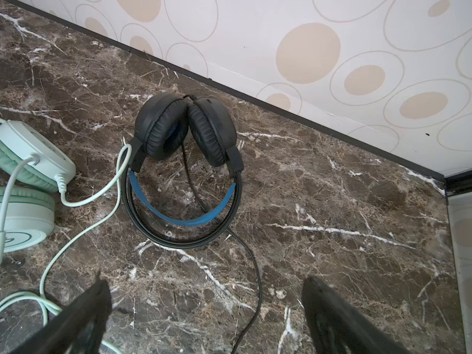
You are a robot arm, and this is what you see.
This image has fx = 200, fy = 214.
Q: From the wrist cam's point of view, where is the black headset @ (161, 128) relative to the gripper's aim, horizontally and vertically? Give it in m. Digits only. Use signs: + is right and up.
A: (-0.060, 0.018)
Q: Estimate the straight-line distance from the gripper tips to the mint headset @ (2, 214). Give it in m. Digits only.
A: 0.241
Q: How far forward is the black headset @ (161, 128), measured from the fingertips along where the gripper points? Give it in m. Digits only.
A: 0.207
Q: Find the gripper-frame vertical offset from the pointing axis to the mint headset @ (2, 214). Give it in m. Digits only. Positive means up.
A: -0.040
